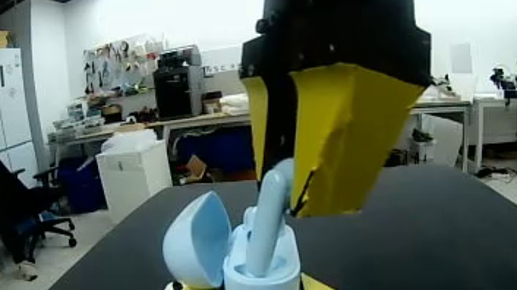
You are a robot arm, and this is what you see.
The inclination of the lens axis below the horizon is 11 degrees.
